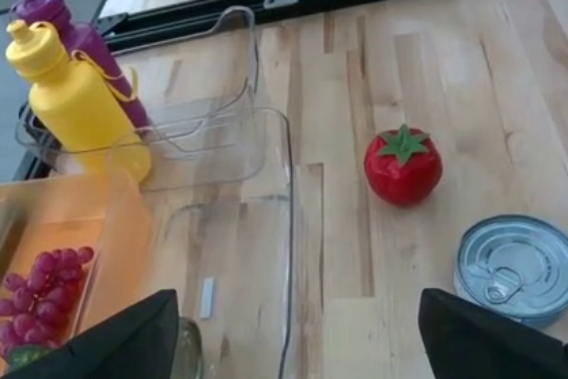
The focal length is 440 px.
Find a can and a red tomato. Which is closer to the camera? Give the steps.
Can: pixel (519, 266), depth ≈ 32.3 cm
Red tomato: pixel (401, 156), depth ≈ 36.7 cm
Compare the depths: 32.3 < 36.7
Closer: can
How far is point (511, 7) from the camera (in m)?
0.522
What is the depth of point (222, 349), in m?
0.379
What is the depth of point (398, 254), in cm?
38.5
